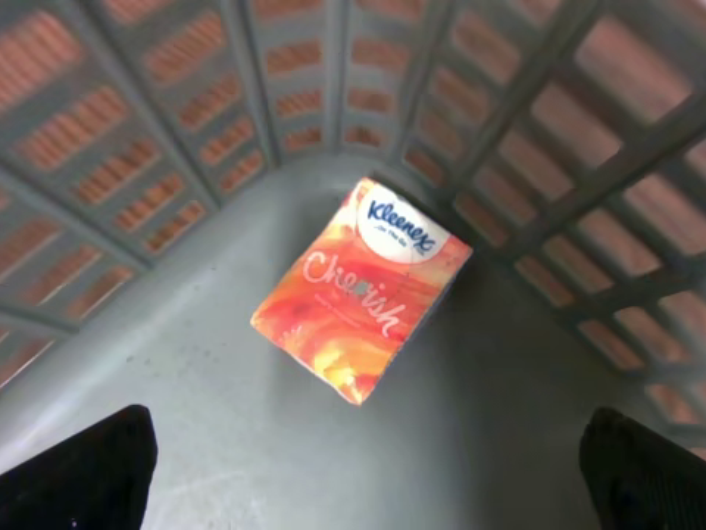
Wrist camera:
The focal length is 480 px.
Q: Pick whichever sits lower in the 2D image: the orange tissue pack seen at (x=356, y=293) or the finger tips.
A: the finger tips
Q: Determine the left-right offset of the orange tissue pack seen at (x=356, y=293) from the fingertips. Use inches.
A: 0.1 left
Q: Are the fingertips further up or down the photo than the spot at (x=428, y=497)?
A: up
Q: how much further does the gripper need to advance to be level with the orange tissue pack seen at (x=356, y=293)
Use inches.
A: 3.2
